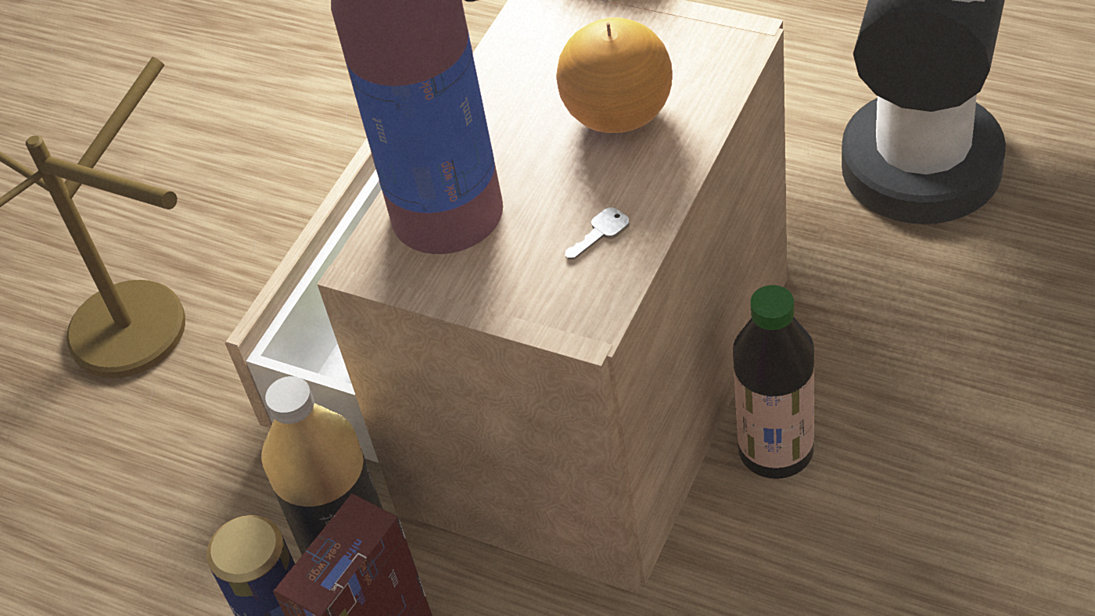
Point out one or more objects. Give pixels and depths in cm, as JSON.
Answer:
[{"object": "bottle", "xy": [774, 387], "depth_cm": 120.2}]

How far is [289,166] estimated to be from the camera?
5.159ft

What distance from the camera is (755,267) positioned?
1.306 m

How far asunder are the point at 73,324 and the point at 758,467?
1.977 feet

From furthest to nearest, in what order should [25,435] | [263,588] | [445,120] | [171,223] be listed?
[171,223] → [25,435] → [263,588] → [445,120]

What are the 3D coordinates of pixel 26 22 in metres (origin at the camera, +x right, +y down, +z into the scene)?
(-0.539, -0.296, 1.754)

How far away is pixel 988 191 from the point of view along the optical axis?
142.8 centimetres

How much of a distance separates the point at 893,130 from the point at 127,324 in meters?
0.667

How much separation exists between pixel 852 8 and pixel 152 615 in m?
0.854

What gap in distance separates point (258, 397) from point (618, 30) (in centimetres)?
42.5

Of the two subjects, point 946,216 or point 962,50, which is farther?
point 946,216

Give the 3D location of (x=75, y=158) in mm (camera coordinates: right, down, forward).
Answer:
(-449, -143, 1614)

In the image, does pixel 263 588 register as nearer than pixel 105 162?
Yes

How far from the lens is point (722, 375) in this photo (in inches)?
51.08

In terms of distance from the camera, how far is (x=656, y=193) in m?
1.118

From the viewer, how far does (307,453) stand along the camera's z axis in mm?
1147

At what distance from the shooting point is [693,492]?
1.293m

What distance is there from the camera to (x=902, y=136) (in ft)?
4.600
